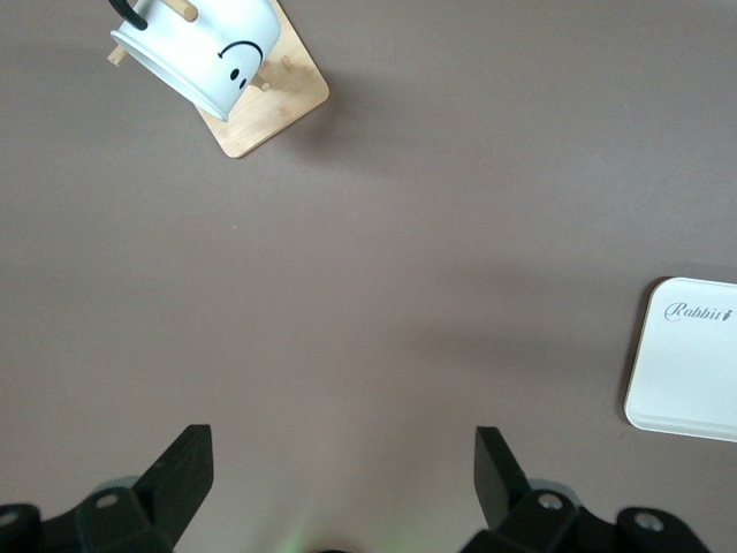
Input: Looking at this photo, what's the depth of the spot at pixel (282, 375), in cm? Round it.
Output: Approximately 65 centimeters
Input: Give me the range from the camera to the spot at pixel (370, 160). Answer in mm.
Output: Approximately 591 millimeters
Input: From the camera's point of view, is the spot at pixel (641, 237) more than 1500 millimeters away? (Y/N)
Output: N
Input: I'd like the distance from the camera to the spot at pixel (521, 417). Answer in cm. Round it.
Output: Approximately 64 centimeters
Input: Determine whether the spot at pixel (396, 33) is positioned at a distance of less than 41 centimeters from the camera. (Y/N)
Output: N
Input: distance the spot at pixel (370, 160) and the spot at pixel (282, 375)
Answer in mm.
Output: Approximately 326 millimeters
